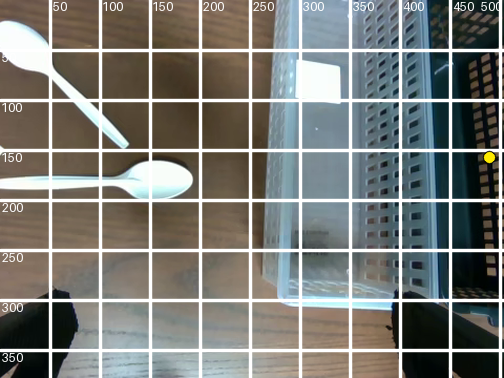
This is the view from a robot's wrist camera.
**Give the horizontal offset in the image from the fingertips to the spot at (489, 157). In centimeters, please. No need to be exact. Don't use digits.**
Twenty-eight centimetres to the right

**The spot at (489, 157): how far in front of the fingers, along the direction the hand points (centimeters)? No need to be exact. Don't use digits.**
Twenty-seven centimetres

